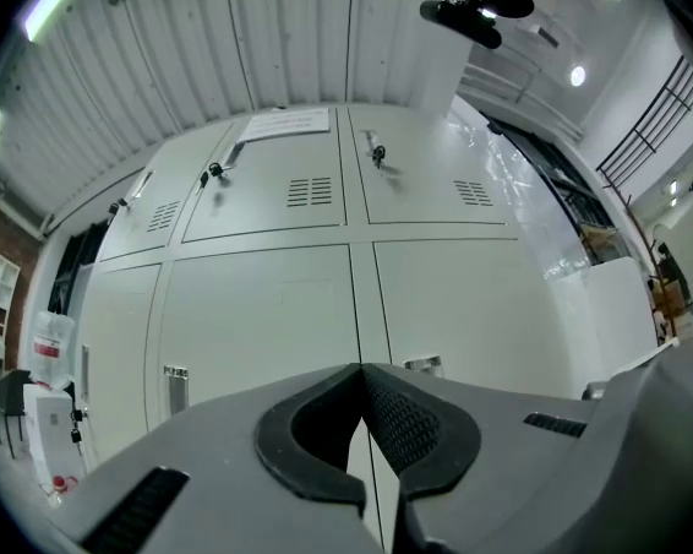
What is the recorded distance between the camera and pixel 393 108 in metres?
0.41

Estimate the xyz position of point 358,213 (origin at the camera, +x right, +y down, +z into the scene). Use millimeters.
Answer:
(16, -88, 249)

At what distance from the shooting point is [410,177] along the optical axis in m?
0.28

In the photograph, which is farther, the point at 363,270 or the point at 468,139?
the point at 468,139

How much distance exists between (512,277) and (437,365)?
0.18 meters

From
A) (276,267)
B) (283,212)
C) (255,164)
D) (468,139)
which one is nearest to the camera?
(276,267)

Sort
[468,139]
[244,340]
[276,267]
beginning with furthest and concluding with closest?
[468,139] > [276,267] > [244,340]

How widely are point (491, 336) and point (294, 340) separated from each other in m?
0.23

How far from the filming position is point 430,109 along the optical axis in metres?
0.93

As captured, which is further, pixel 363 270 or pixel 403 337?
pixel 363 270

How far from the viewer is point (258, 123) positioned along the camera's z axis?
364 mm

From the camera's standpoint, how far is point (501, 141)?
52.3cm

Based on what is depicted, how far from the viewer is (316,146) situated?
1.035 ft

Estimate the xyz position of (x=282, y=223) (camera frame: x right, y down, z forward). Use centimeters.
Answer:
(-8.9, -7.3, 24.2)

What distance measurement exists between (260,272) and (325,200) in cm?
13.7

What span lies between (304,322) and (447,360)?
16.2 cm

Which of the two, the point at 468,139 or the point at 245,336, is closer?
the point at 245,336

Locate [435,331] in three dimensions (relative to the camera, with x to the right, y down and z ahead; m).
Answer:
(0.098, 0.061, 0.189)

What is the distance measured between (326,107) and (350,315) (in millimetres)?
545

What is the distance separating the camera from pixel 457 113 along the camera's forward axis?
1.33 meters

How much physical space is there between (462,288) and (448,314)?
4.1 centimetres

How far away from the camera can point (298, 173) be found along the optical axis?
28.3cm

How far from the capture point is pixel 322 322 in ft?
0.63
